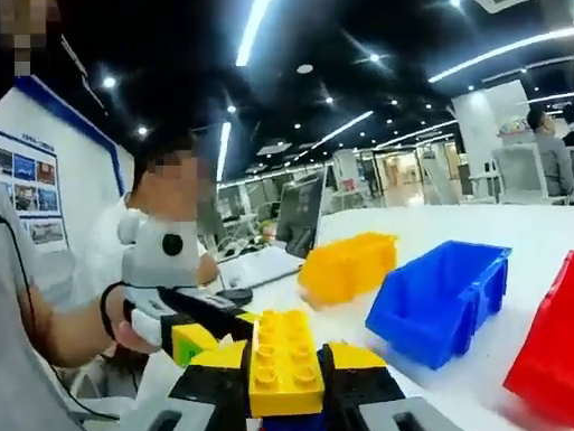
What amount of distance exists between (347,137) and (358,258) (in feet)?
17.689

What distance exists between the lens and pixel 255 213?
538.9cm

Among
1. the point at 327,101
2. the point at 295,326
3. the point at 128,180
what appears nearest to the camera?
the point at 295,326

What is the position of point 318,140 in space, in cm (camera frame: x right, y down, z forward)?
(70.3, -170.1, 513.1)

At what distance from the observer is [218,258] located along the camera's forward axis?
3.496ft

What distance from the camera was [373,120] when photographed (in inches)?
190.41

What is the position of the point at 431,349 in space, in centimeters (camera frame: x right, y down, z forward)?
(13.2, 11.9, 15.8)

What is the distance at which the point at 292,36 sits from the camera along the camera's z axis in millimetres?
2166

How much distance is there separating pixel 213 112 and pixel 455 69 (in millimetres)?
4251

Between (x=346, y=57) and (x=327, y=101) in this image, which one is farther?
(x=327, y=101)

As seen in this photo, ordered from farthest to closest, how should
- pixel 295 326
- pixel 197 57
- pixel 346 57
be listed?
pixel 346 57, pixel 197 57, pixel 295 326

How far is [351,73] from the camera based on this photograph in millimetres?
3105

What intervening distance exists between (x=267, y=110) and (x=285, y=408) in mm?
4366

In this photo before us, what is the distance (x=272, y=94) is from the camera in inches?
135.82

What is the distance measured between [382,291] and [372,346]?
2.72 inches

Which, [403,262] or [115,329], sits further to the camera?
[403,262]

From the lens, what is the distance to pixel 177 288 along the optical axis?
0.685 feet

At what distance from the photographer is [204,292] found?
221 millimetres

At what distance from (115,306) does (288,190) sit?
0.759 m

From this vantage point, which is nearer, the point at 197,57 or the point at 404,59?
the point at 197,57

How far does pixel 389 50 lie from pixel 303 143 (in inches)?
117.42

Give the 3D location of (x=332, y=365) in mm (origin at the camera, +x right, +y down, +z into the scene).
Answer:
(18, 59, 78)

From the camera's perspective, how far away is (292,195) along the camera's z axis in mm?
831
